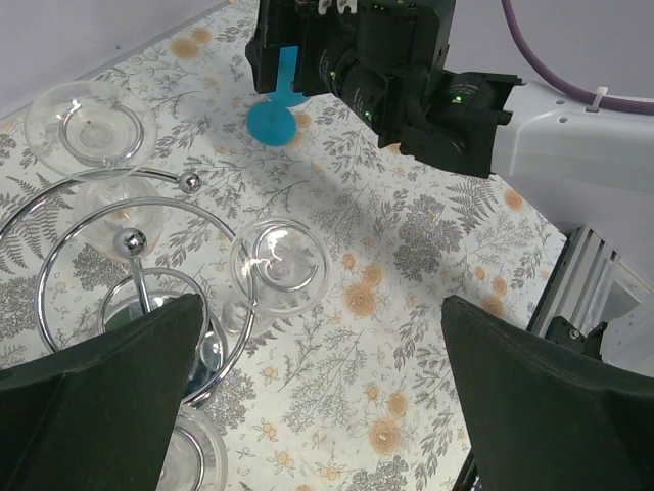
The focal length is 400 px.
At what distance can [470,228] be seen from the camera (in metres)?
0.651

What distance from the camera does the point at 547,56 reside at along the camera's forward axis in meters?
0.592

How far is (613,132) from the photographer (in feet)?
0.883

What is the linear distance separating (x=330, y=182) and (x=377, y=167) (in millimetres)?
90

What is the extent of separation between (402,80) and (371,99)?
31 millimetres

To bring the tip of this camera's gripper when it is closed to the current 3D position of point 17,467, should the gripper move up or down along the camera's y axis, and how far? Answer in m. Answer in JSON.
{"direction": "down", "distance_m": 0.017}

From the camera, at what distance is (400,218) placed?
2.001 feet

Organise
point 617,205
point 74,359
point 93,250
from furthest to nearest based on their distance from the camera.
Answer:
1. point 617,205
2. point 93,250
3. point 74,359

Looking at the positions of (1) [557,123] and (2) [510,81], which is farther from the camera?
(2) [510,81]

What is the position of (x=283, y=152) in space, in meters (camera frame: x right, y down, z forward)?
(-0.067, -0.143, 0.583)

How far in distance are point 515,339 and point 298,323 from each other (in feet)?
1.372

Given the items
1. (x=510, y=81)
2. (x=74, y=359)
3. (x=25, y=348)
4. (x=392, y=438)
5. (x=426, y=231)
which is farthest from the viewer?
(x=426, y=231)

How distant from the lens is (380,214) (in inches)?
23.68

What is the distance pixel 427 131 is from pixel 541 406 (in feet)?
0.895

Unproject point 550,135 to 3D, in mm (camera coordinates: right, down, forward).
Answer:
(161, -84, 287)

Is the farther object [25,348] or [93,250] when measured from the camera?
[93,250]

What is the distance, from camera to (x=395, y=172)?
640mm

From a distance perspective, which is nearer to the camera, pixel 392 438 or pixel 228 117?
pixel 392 438

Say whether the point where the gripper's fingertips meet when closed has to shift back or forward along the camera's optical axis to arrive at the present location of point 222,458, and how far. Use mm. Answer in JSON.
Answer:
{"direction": "forward", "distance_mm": 64}

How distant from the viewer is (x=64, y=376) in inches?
2.91

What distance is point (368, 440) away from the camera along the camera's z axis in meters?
0.479

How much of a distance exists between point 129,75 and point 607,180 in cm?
58.0

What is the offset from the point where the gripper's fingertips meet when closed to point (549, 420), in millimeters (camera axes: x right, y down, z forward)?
(47, 15, -71)

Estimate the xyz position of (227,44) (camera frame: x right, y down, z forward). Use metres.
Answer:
(-0.161, -0.324, 0.620)

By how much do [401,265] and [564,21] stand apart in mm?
411

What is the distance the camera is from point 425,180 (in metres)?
0.655

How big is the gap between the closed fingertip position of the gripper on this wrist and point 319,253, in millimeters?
125
